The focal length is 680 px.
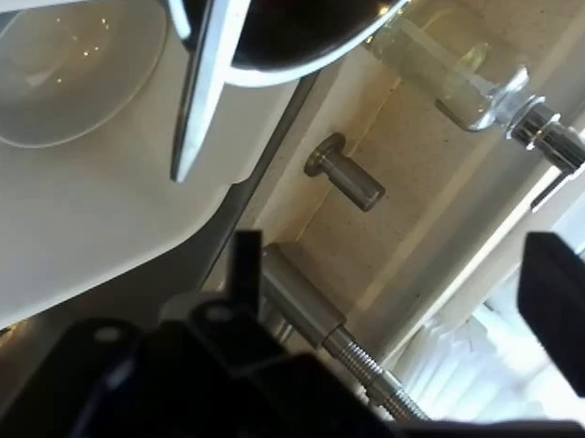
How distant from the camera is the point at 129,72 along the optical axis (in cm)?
62.7

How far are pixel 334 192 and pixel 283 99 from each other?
0.180 meters

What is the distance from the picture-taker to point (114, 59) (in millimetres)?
619

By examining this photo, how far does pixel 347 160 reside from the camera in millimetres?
697

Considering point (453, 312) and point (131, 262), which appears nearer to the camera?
point (131, 262)

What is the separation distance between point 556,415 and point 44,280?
534 mm

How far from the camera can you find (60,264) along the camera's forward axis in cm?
58.5

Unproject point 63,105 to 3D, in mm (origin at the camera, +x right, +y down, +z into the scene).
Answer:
(-209, -104, 615)

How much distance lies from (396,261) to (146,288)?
0.285 m

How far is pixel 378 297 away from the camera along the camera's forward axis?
0.758m

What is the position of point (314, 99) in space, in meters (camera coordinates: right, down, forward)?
(0.019, -0.106, 0.600)

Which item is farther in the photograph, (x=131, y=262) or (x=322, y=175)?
(x=322, y=175)

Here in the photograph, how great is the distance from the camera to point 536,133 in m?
0.496

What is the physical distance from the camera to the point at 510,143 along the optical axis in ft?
2.010

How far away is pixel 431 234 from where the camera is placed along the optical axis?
70.1 cm

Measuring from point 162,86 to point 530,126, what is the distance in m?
0.330

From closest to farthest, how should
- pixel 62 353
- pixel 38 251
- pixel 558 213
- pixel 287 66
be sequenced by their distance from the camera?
1. pixel 62 353
2. pixel 287 66
3. pixel 38 251
4. pixel 558 213

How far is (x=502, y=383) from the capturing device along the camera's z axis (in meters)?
0.755

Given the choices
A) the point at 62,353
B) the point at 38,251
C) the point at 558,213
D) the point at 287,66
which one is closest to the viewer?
the point at 62,353

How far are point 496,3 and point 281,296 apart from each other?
14.31 inches

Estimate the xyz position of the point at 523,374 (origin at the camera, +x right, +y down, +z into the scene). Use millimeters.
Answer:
(247, 166, 747)

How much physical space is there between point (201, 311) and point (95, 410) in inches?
1.19

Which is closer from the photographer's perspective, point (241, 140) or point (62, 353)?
point (62, 353)
